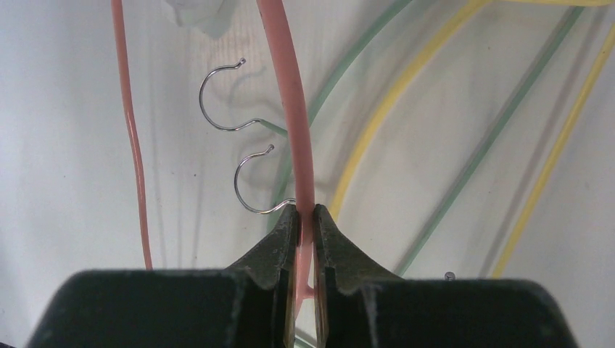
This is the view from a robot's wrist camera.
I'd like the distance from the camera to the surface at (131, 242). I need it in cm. 30.8 centimeters.
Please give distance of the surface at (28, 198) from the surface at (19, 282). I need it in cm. 11.7 centimeters.
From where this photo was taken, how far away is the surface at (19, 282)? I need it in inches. 14.8 inches.
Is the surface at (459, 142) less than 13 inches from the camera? Yep.
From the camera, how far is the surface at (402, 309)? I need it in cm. 3.1 centimeters.
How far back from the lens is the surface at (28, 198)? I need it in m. 0.345 meters.
